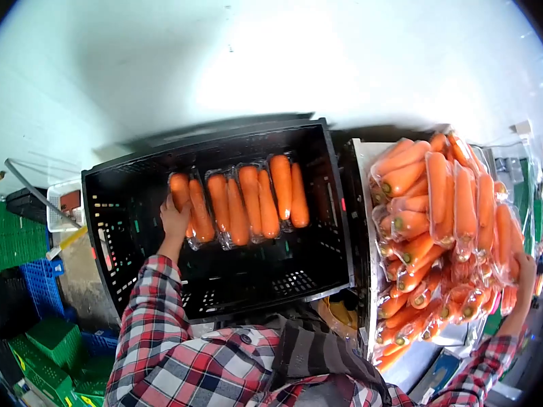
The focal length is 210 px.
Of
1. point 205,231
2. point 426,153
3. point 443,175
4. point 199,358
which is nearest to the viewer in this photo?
point 199,358

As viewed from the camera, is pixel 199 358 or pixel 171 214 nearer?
pixel 199 358

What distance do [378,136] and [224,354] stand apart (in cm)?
67.2

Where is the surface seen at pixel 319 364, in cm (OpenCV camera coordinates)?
(5.6, 18.4, 18.2)

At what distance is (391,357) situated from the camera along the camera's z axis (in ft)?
1.379

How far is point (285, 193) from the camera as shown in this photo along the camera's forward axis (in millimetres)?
580

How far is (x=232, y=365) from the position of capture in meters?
0.157

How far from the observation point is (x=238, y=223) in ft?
1.874

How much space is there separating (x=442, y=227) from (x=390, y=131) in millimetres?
348

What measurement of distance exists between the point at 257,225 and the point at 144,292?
14.08 inches

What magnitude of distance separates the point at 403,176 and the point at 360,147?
0.126 meters

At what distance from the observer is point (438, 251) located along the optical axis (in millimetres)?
428

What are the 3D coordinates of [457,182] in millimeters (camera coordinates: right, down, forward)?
(440, -49, 343)

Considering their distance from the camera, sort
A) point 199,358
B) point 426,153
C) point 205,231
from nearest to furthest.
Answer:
point 199,358
point 426,153
point 205,231

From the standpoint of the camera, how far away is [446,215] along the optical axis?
0.344 m

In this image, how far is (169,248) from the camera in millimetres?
409

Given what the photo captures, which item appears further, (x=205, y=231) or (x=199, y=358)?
(x=205, y=231)

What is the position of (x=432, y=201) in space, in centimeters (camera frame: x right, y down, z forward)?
(36.4, -0.4, 36.8)

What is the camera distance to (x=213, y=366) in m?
0.142

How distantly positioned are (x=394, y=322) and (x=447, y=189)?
0.380 m

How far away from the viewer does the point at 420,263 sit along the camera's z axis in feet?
1.321

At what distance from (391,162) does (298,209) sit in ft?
0.935
